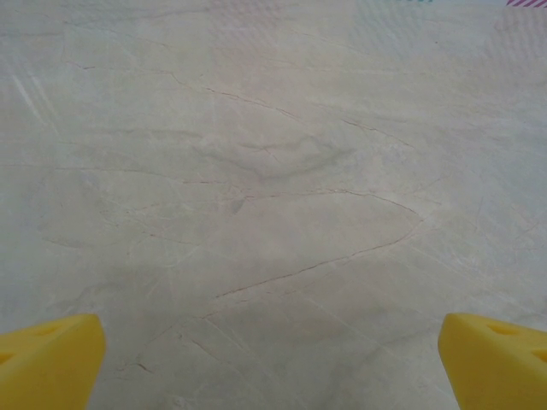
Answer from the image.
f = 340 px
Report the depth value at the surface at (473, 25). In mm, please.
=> It's about 333 millimeters away.
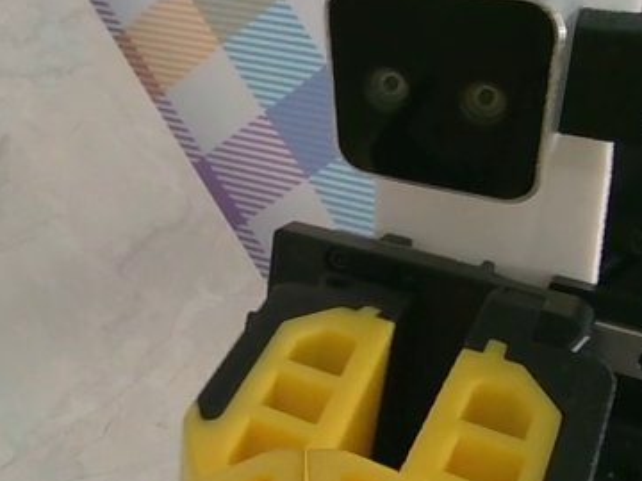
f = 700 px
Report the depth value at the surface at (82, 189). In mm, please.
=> It's about 541 millimeters away.
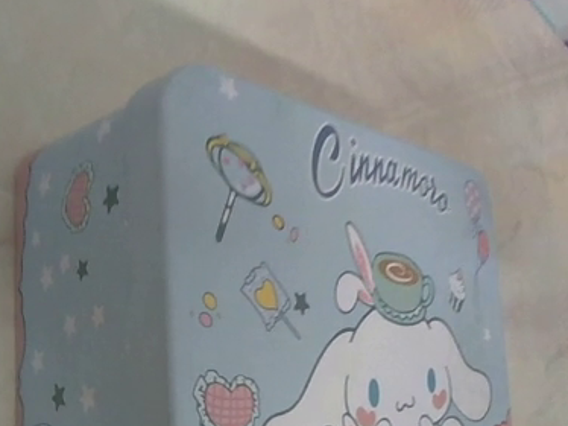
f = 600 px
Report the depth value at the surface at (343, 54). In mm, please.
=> It's about 330 millimeters away.
